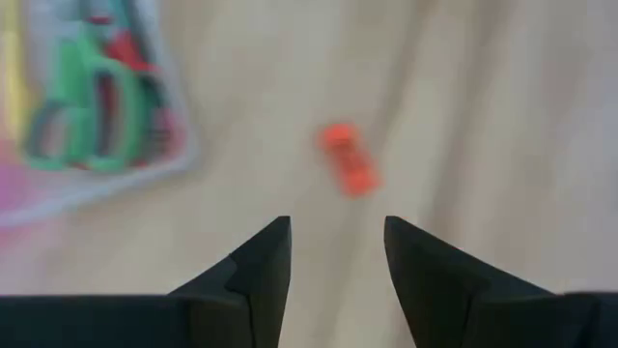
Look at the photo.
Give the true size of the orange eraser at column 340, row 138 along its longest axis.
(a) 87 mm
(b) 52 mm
b
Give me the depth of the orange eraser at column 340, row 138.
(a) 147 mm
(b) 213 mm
b
